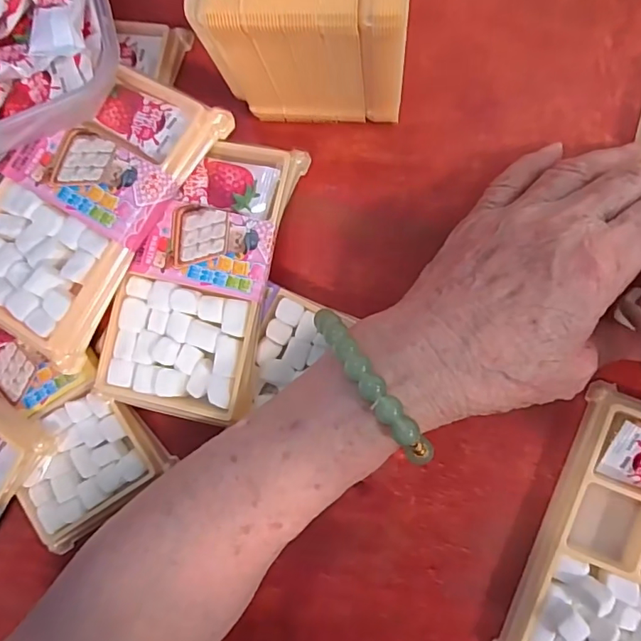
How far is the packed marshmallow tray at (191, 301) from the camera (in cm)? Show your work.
Opposite edges: (232, 142), (164, 414)
Physical size ≈ 13.2 cm
Size in the image = sqrt((232 - 164)^2 + (414 - 142)^2) = 280 px
Focal length ≈ 510 px
Distance from the camera = focal length * physical size / size in the image = 510 * 13.2 / 280 = 24.0 cm
